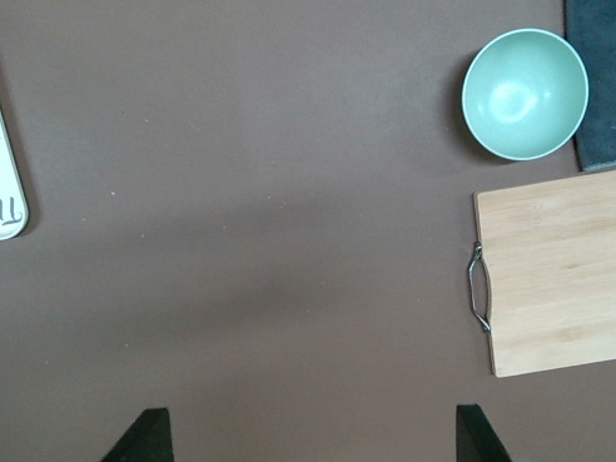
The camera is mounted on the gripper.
Operator: The blue bowl @ column 526, row 84 is how far from the cutting board @ column 585, row 272?
Robot: 23.5 centimetres
Operator: For my lab report, what is the width of the blue bowl?
Robot: 13.0 centimetres
Operator: Estimate how far from the lens the blue bowl is.
Robot: 54.2 centimetres
